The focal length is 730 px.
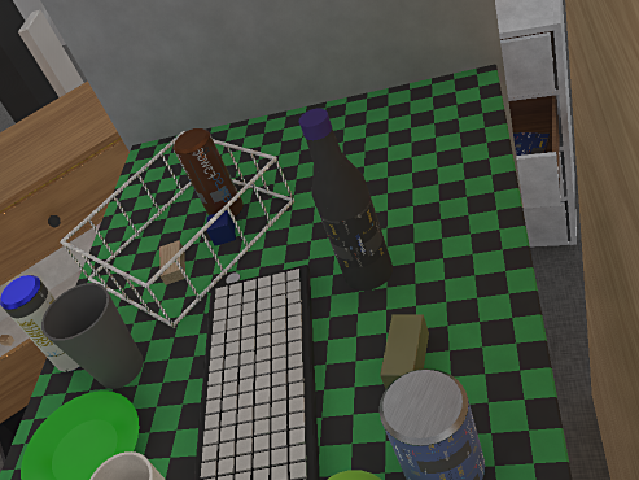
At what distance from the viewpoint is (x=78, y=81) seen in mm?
2533

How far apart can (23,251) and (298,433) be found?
1097mm

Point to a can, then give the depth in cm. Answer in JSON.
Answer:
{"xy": [433, 435], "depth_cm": 58.1}

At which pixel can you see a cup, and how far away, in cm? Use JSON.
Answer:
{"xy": [97, 343], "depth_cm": 80.3}

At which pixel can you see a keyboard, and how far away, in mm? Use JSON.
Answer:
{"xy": [257, 423], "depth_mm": 752}

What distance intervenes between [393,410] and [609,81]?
435 millimetres

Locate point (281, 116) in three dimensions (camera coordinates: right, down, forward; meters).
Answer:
(-0.062, -0.202, 1.192)

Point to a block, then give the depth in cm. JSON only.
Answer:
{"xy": [222, 228], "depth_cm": 98.6}

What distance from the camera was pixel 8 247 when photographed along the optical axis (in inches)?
62.12

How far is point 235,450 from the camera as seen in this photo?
29.09 inches

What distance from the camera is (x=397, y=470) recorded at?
0.689m

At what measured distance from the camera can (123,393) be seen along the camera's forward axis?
0.858 metres

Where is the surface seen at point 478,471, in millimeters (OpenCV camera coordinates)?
(140, 203, 643)

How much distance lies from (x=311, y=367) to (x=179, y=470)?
177mm

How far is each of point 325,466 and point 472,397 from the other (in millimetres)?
159

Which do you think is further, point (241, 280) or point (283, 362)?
point (241, 280)

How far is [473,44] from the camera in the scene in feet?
3.600

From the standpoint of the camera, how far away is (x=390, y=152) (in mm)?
1039

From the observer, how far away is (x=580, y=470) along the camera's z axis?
1.608m
